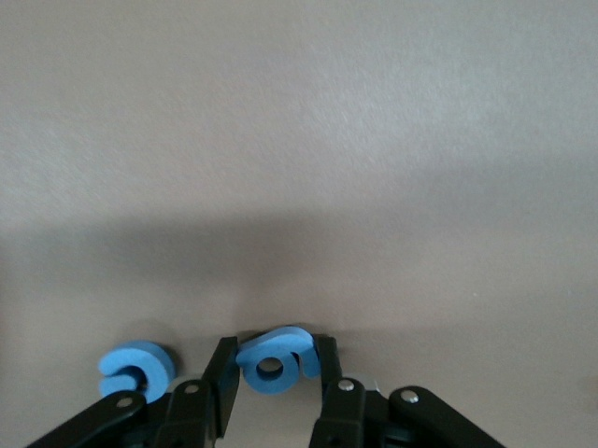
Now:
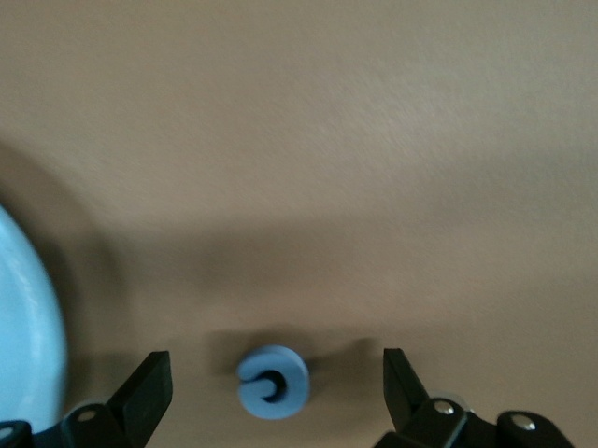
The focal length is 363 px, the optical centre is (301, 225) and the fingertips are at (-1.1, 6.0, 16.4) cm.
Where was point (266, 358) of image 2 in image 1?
[127, 353]
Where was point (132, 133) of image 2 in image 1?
out of view
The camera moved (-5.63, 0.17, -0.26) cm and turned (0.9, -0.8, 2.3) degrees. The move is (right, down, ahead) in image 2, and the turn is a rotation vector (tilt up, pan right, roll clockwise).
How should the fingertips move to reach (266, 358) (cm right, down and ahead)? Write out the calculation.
Match in image 1: (127, 353)
Lens distortion: small
Without the rotation = (127, 353) rotated by (-0.9, 0.8, -2.3) degrees = (138, 365)
Parallax in x = 138 - 266 = -128 px
Pixels from centre = 138 - 301 = -163 px
Depth = (focal length * move right - pixels from centre * move ahead) / parallax = (363 * (-5.63) - (-163) * (-0.26)) / (-128) = (-2043.69 - 42.38) / (-128) = -2086.07 / (-128) = 16.3 cm
Right of the camera = (x - centre x) * depth / focal length = (266 - 301) * 16.3 / 363 = -1.6 cm
Down from the camera = (y - centre y) * depth / focal length = (358 - 225) * 16.3 / 363 = 6.0 cm
Offset = (right, down, depth) - fingertips = (-1.6, 6.0, 16.3) - (-1.1, 6.0, 16.4) = (-0.5, 0.0, -0.1) cm
Between the fingers? yes
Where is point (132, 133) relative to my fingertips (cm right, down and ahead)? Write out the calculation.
Match in image 1: out of view, so can't triangulate
Estimated depth ~ 15.5 cm
Right of the camera = (x - centre x) * depth / focal length = (132 - 301) * 15.5 / 363 = -7.2 cm
Down from the camera = (y - centre y) * depth / focal length = (133 - 225) * 15.5 / 363 = -3.9 cm
Offset = (right, down, depth) - fingertips = (-7.2, -3.9, 15.5) - (-1.1, 6.0, 16.4) = (-6.1, -9.9, -0.9) cm
Between the fingers? no
